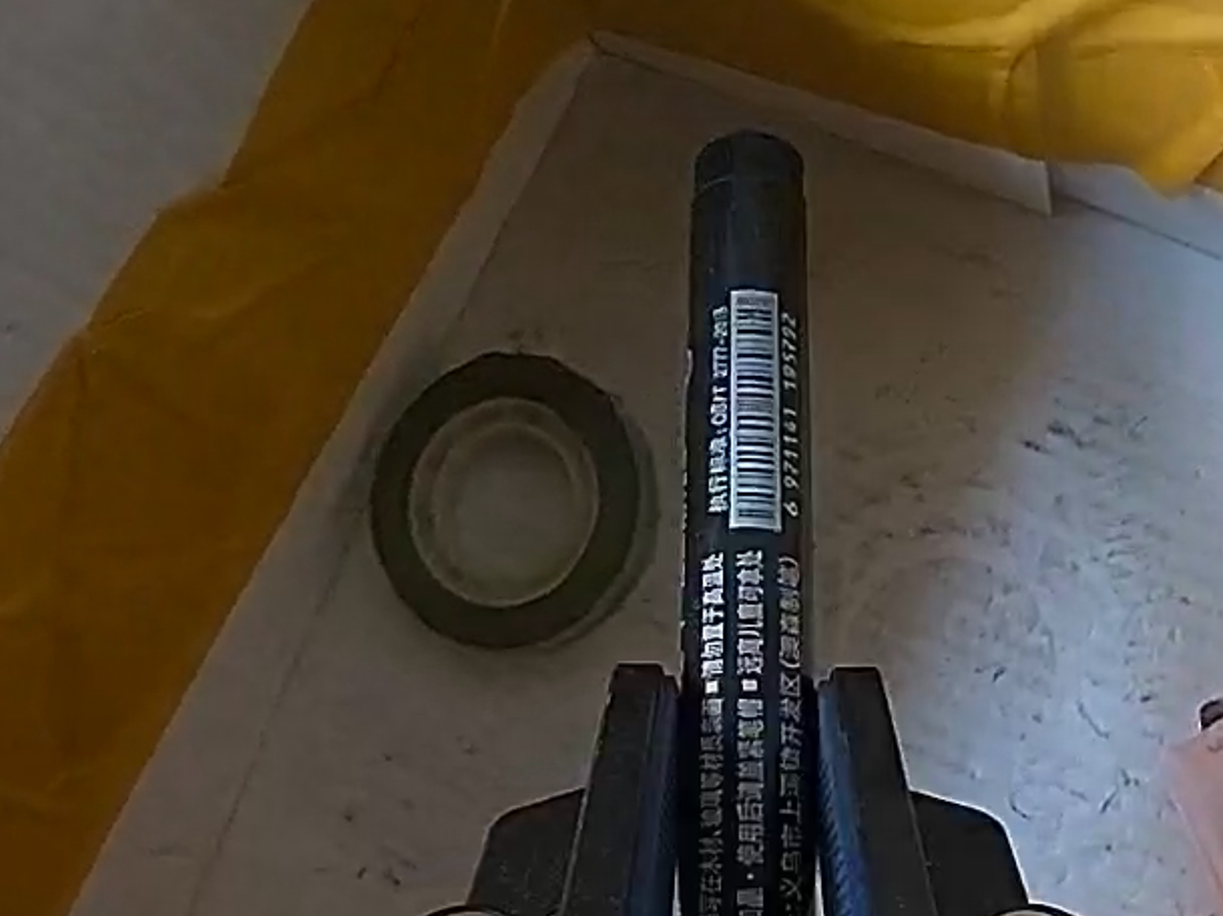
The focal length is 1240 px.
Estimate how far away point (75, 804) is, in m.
0.166
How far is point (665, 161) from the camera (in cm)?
21.0
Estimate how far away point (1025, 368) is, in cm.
18.9
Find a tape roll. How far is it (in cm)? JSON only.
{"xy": [511, 404], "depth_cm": 20.0}
